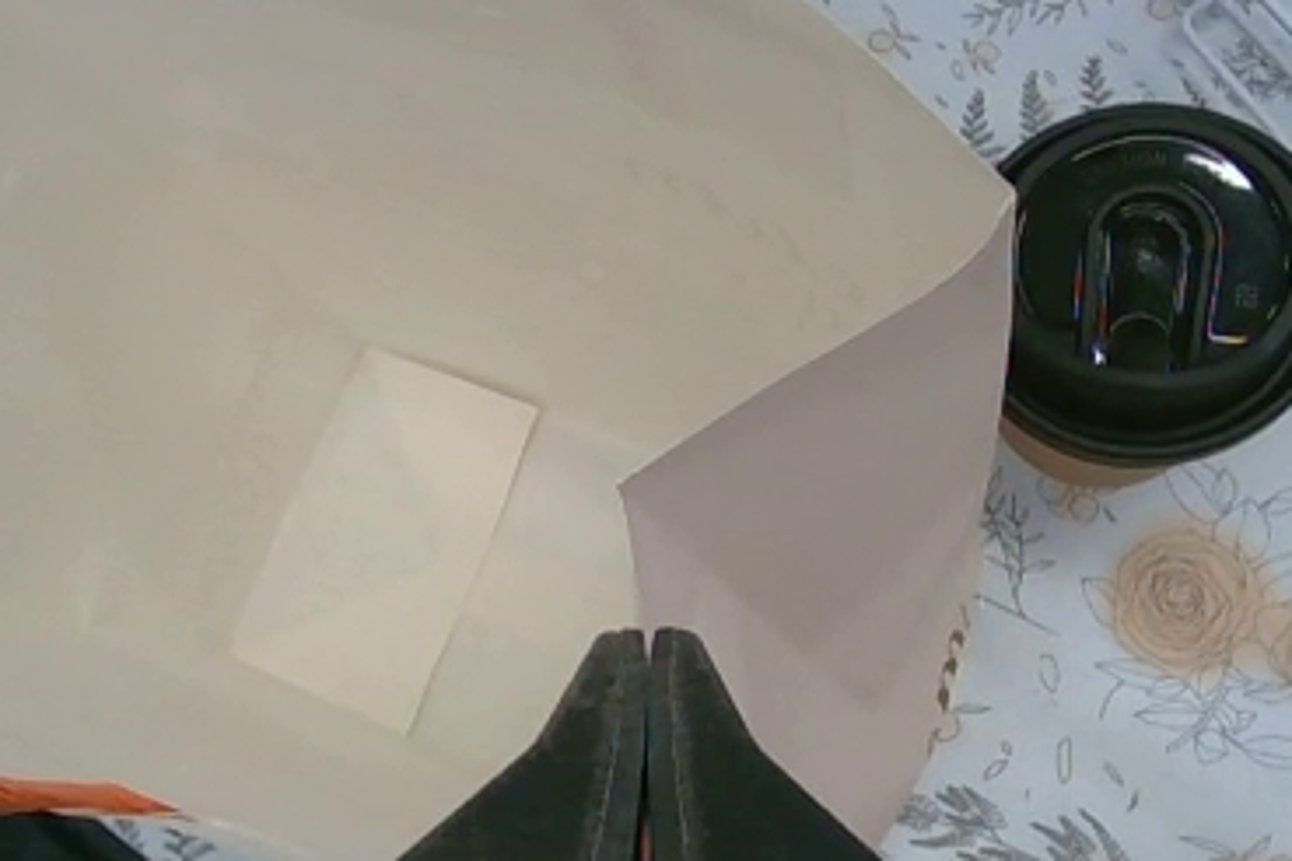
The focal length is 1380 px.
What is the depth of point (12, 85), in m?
0.25
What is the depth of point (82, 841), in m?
0.44
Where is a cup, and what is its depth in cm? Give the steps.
Position in the image: (1178, 260)
Edge pixels: (1174, 106), (1174, 463)
Size in the image = 463 - 106 = 357 px
Physical size ~ 8.5 cm
Depth = focal length * physical size / size in the image = 1380 * 8.5 / 357 = 32.9 cm
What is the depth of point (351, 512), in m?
0.40
